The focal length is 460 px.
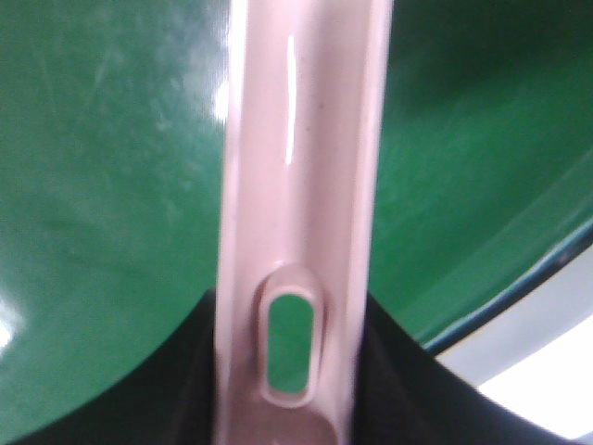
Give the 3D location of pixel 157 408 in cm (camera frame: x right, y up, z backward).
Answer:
(-1.8, -3.0, -6.7)

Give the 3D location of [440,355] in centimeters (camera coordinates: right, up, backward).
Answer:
(8.5, -8.3, -25.0)

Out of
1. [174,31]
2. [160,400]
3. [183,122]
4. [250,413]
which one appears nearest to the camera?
[160,400]

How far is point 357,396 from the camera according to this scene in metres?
0.070

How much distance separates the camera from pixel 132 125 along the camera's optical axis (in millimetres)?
223

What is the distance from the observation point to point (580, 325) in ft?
0.622

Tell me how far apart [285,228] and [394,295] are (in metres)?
0.155

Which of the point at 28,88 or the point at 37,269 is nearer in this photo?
the point at 28,88

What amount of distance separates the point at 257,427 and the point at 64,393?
33.9cm

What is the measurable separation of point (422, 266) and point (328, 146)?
14.6 cm

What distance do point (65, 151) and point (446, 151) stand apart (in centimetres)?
18.8

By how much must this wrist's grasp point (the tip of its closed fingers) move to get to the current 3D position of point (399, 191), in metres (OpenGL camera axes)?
(0.054, 0.035, -0.094)

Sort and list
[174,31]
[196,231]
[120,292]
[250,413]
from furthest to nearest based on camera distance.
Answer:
[120,292]
[196,231]
[174,31]
[250,413]

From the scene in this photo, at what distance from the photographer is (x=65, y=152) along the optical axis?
9.43 inches

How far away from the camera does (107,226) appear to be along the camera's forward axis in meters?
0.262

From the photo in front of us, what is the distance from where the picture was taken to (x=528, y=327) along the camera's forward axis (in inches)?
8.32

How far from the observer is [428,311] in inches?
9.83

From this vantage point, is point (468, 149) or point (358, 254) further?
point (468, 149)

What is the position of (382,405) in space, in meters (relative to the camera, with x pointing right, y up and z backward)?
(0.014, -0.030, -0.068)

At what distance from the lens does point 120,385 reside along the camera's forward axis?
0.075m

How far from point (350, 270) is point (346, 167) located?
24mm

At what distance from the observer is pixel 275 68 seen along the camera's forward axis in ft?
0.356

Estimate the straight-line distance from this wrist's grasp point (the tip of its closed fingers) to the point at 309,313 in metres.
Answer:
0.124

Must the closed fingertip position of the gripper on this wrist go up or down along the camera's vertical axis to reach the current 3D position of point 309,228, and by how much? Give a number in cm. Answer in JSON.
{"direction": "up", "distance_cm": 2.4}

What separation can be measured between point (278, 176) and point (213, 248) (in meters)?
0.153

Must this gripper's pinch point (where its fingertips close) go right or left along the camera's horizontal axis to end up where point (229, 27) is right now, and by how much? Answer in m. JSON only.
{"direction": "left", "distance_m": 0.023}
